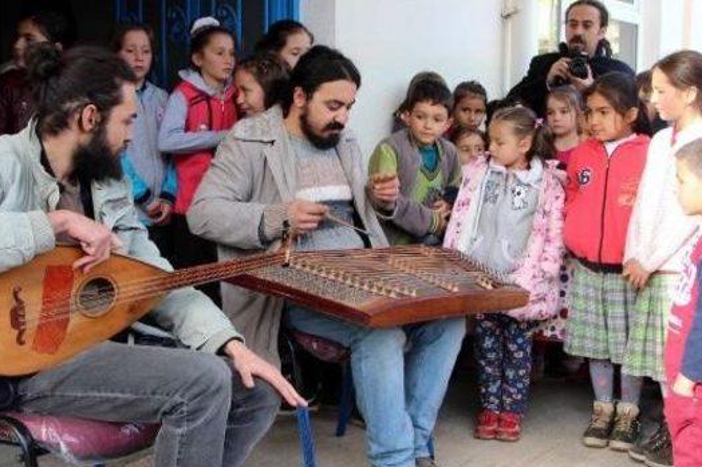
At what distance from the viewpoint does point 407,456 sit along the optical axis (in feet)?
9.73

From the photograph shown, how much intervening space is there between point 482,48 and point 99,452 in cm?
369

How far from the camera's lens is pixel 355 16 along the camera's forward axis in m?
4.26

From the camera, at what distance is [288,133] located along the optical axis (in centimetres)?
335

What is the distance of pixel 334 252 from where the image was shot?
2993 millimetres

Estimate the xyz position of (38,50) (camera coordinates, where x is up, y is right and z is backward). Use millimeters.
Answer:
(458, -780, -2311)

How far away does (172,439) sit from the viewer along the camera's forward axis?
2.17 meters

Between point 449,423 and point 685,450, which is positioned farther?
point 449,423

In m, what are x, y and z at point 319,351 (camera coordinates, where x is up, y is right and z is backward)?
(-0.40, -0.11, -3.13)

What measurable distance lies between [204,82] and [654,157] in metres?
1.87

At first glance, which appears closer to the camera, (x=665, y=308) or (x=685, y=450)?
(x=685, y=450)

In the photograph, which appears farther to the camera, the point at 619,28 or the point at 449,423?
the point at 619,28

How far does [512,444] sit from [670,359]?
90 centimetres

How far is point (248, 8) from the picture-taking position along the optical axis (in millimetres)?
4353

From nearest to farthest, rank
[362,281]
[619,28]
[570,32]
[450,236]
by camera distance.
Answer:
[362,281]
[450,236]
[570,32]
[619,28]

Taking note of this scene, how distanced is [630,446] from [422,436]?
93 cm

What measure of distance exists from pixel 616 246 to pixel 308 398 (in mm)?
1408

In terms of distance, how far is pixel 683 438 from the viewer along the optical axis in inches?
113

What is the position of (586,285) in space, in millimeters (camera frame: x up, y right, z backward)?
(-204, 915, -3646)

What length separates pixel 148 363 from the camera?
2.23 m

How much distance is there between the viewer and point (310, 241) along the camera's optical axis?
3.23 meters

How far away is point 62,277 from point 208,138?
1.73 meters

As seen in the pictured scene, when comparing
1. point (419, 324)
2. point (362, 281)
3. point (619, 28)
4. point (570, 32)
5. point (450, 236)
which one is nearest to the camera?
point (362, 281)
